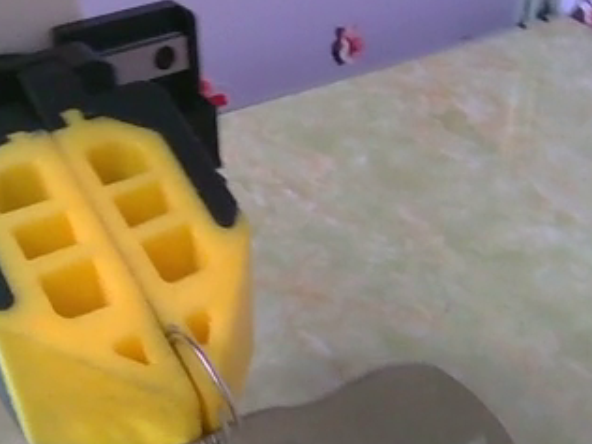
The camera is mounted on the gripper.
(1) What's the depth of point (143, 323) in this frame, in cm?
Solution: 11.9 cm
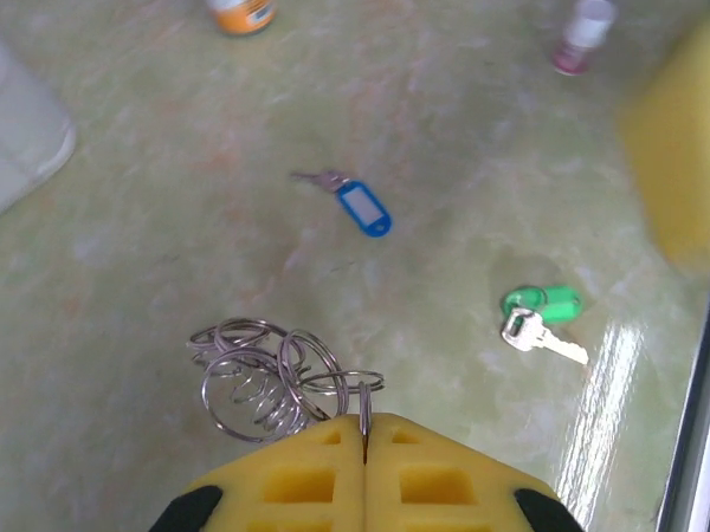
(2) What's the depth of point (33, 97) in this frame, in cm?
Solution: 32.0 cm
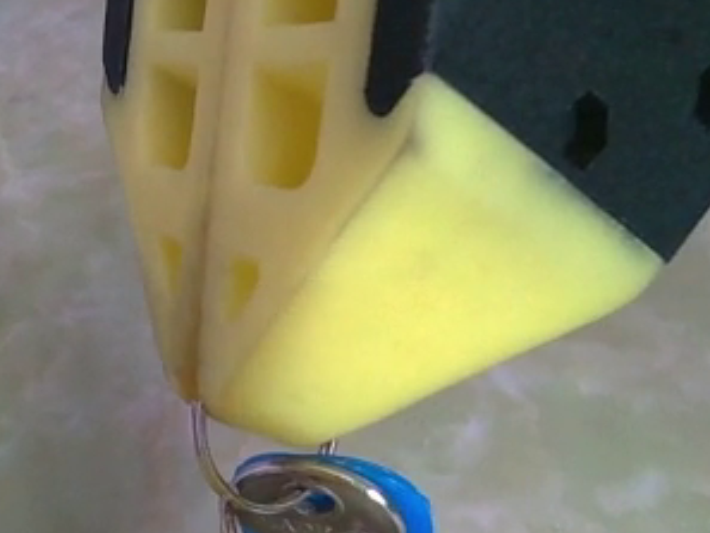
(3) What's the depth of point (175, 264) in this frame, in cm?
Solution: 9.1 cm
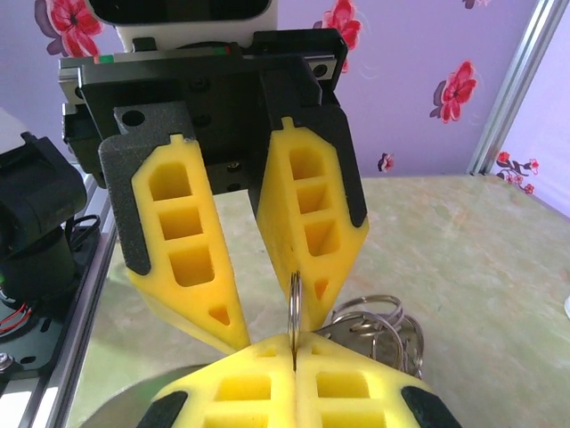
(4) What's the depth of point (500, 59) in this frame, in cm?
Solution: 66.9 cm
